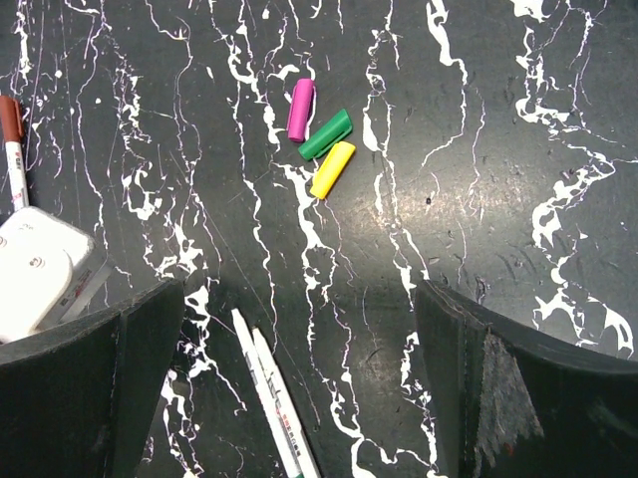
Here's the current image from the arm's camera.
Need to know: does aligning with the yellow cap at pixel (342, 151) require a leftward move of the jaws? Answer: No.
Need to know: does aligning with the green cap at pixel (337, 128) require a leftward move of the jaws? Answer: No.
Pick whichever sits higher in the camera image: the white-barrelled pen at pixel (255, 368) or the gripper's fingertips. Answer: The gripper's fingertips.
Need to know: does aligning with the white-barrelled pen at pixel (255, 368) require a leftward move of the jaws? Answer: Yes.
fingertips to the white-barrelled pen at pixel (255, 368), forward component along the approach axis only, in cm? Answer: 2.5 centimeters.
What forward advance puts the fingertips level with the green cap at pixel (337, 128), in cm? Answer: 14.4 centimeters.
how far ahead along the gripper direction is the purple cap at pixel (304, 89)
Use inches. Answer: 6.7 inches.
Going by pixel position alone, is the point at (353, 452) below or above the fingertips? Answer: Below.
